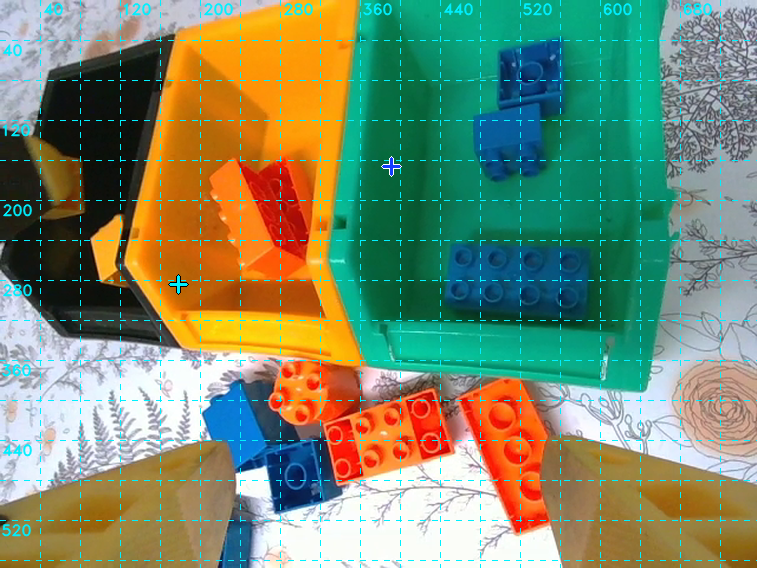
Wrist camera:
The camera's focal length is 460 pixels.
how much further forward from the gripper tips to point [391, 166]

153mm

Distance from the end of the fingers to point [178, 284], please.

200mm

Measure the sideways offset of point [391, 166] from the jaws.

Right by 4mm

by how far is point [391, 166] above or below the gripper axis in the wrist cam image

Up by 29mm

